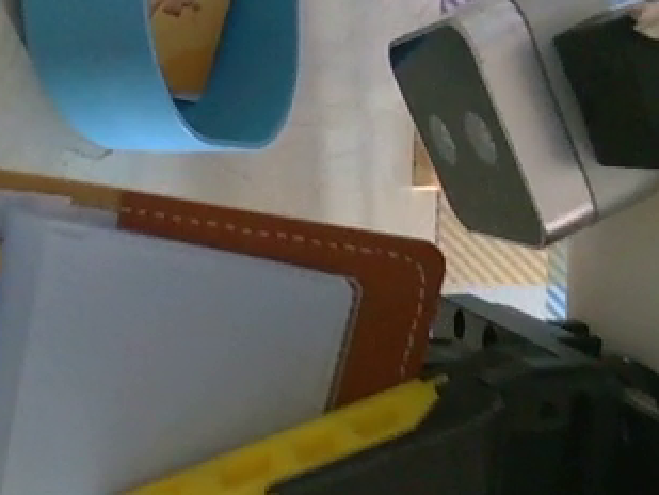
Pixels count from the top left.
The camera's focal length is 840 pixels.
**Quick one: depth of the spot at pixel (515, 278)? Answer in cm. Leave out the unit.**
74.5

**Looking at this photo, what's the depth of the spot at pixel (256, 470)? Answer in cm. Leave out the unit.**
13.8

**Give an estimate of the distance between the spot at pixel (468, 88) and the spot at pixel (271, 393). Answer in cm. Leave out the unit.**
6.1

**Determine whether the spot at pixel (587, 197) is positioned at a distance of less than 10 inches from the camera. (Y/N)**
Y

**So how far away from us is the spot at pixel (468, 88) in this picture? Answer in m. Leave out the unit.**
0.148

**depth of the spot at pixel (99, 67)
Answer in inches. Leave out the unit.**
8.5

